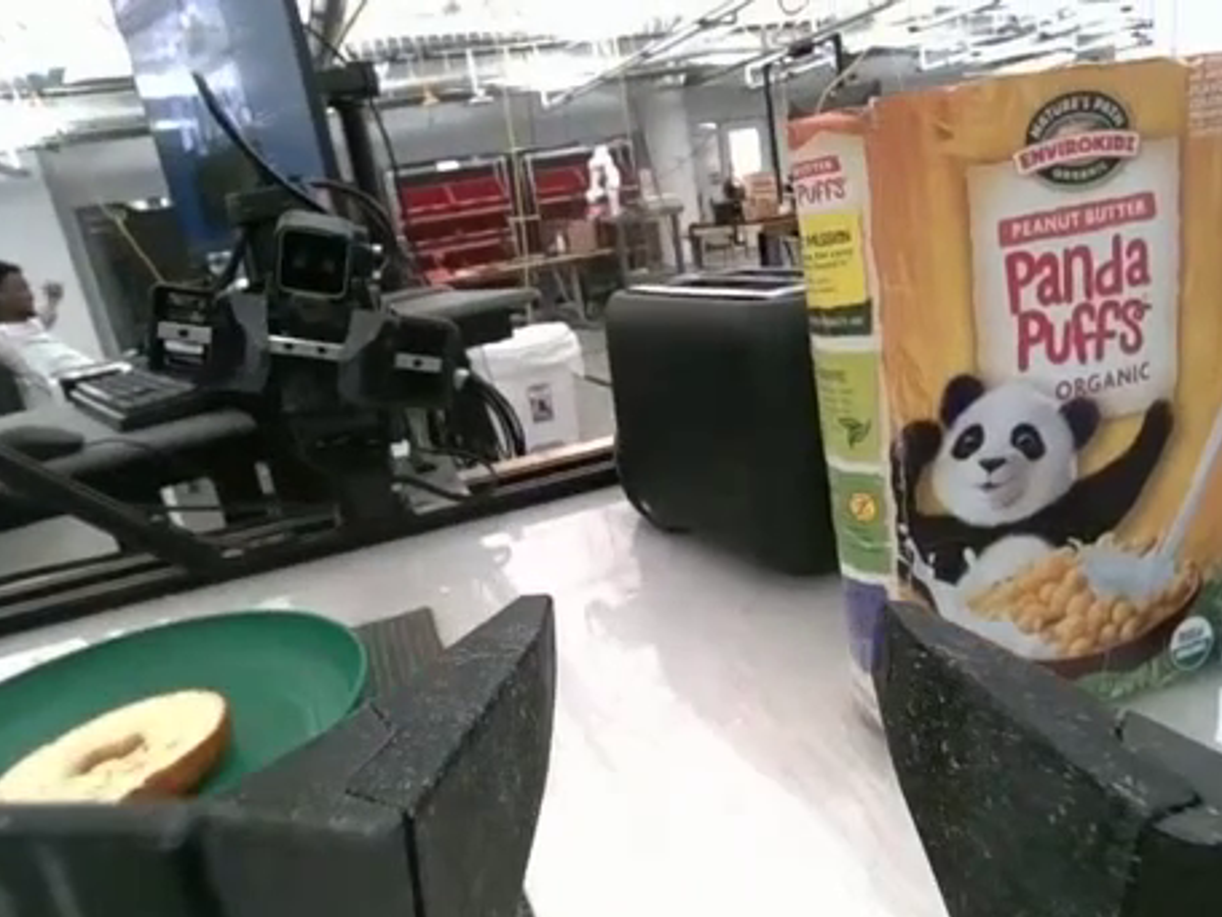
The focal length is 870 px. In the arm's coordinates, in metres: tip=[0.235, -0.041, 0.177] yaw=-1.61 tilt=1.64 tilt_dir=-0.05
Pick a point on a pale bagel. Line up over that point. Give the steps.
Pale bagel: pixel (140, 752)
Where the gripper would land: below the image
Offset right in the image ≈ -0.275 m
Offset up in the image ≈ 0.256 m
Image right, in the arm's axes = (cos(yaw), sin(yaw)) = (cos(-1.61), sin(-1.61)) = (-0.039, -0.999)
Image up, in the arm's axes = (-sin(yaw), cos(yaw)) = (0.999, -0.039)
Move = offset right · image right + offset up · image up = -0.275 · (-0.039, -0.999) + 0.256 · (0.999, -0.039) = (0.266, 0.265) m
Target = tip + move = (0.235, -0.041) + (0.266, 0.265) = (0.501, 0.224) m
Length of the move = √(0.266² + 0.265²) = 0.375 m
Lined up already (within 0.02 m)? 0.375 ≥ 0.02, so no
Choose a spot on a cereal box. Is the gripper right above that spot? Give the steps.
Cereal box: pixel (1022, 202)
Where the gripper would land: below the image
Offset right in the image ≈ 0.133 m
Offset up in the image ≈ 0.227 m
Image right, in the arm's axes = (cos(yaw), sin(yaw)) = (cos(-1.61), sin(-1.61)) = (-0.039, -0.999)
Image up, in the arm's axes = (-sin(yaw), cos(yaw)) = (0.999, -0.039)
Move = offset right · image right + offset up · image up = 0.133 · (-0.039, -0.999) + 0.227 · (0.999, -0.039) = (0.222, -0.142) m
Target = tip + move = (0.235, -0.041) + (0.222, -0.142) = (0.457, -0.183) m
Length of the move = √(0.222² + (-0.142)²) = 0.264 m
Lined up (within 0.02 m)? 0.264 ≥ 0.02, so no
